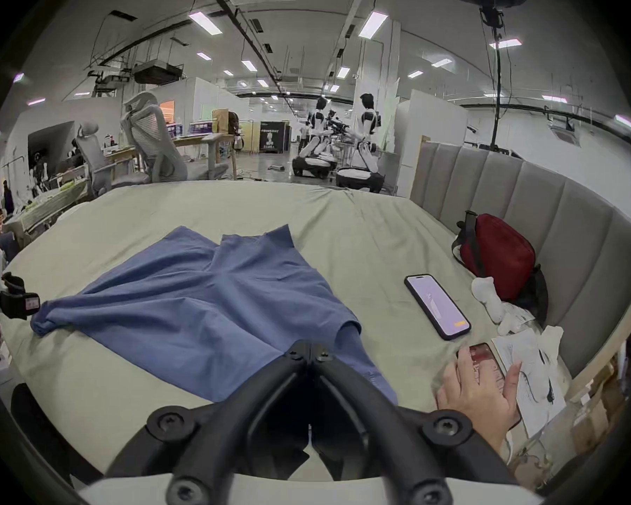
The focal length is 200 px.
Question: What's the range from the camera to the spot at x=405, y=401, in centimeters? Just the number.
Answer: 18.0

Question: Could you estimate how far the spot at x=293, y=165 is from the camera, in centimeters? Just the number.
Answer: 342.8

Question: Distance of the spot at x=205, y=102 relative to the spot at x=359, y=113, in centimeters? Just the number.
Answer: 603.6

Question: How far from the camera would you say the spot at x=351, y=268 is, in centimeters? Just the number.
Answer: 40.5

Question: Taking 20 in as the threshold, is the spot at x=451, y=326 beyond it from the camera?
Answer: No

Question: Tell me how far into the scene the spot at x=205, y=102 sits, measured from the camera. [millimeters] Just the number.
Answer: 4911

